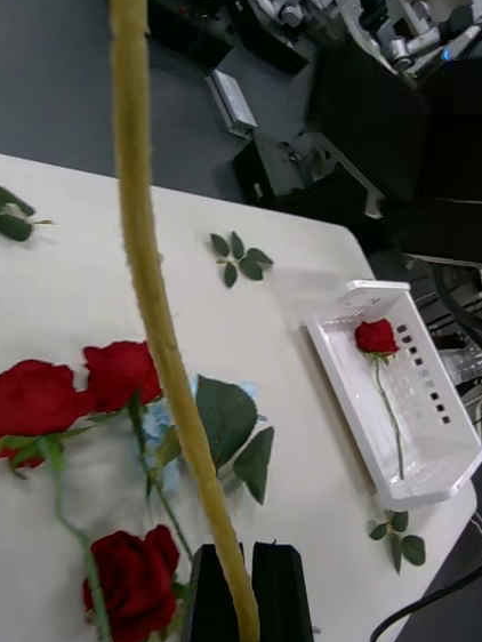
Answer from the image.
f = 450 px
[request] Could you check which is nearer to the camera, the spot at pixel <433, 582> or the spot at pixel <218, 16>? Reply in plain English.
[reply] The spot at pixel <433, 582> and the spot at pixel <218, 16> differ in depth, and the closer of them is the spot at pixel <433, 582>.
[request] Could you check which is nearer to the camera, the spot at pixel <200, 410> or the spot at pixel <11, 393>? Reply in plain English.
[reply] The spot at pixel <200, 410> and the spot at pixel <11, 393> differ in depth, and the closer of them is the spot at pixel <11, 393>.
[request] Could you check which is nearer to the camera, the spot at pixel <221, 109> or the spot at pixel <94, 245>? Reply in plain English.
[reply] The spot at pixel <221, 109> and the spot at pixel <94, 245> differ in depth, and the closer of them is the spot at pixel <94, 245>.
[request] Less than 0.9 meters from the camera: is that where the spot at pixel <247, 463> is?
[reply] Yes
[request] Find the distance between the spot at pixel <218, 16> and the spot at pixel <221, 109>. Report lengths in meters. Reply in plain English.
[reply] The vector from the spot at pixel <218, 16> to the spot at pixel <221, 109> has a length of 0.674 meters.
